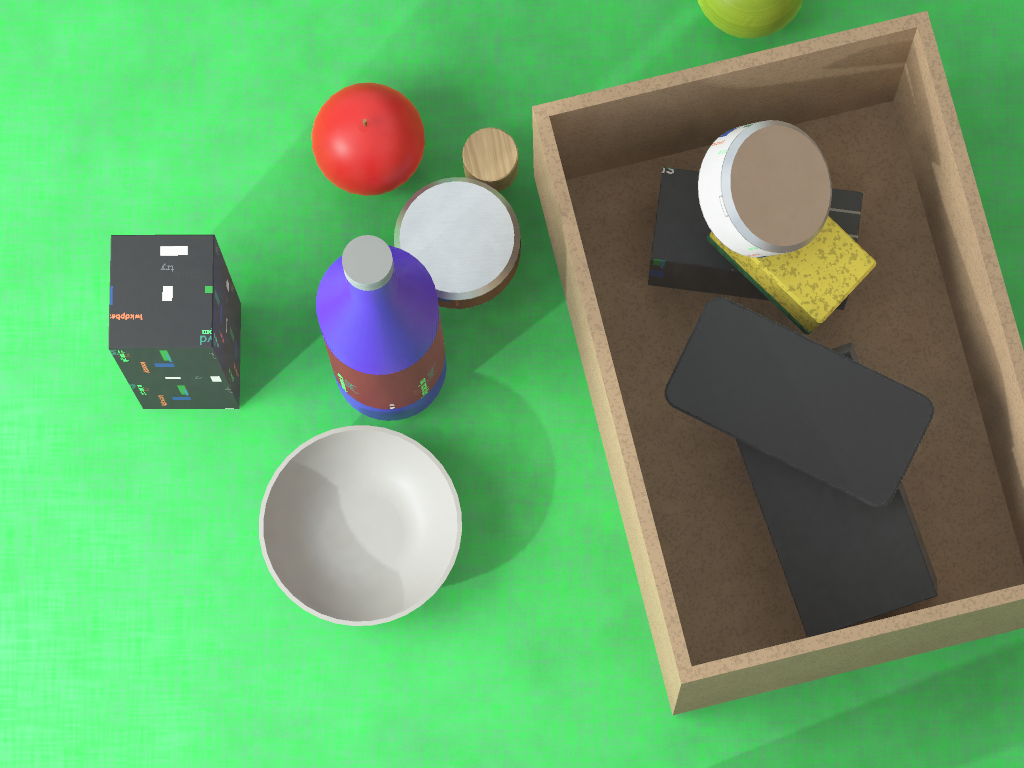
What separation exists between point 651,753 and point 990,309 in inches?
14.61

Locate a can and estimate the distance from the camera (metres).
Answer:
(764, 189), 2.272 metres

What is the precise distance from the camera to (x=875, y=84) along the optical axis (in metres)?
2.404

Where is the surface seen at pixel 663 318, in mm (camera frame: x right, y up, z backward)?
(102, 44, -2428)

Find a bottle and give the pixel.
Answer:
(382, 329)

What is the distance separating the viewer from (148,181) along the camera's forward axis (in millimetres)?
2455

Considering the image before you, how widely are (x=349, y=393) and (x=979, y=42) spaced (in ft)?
1.641

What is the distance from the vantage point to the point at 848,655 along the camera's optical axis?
228.5 centimetres

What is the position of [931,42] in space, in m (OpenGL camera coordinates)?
(0.267, 0.218, -2.291)

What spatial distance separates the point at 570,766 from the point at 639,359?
27.8 centimetres

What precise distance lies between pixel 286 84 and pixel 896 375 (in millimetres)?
462

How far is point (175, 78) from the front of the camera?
2470mm

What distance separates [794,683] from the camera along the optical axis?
2369 mm

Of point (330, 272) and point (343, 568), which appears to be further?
point (343, 568)

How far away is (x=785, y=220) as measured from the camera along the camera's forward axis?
7.474 feet

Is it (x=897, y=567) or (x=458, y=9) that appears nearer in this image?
(x=897, y=567)

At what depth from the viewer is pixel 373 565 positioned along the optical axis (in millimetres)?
2395

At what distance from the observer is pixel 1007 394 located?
2.293 metres
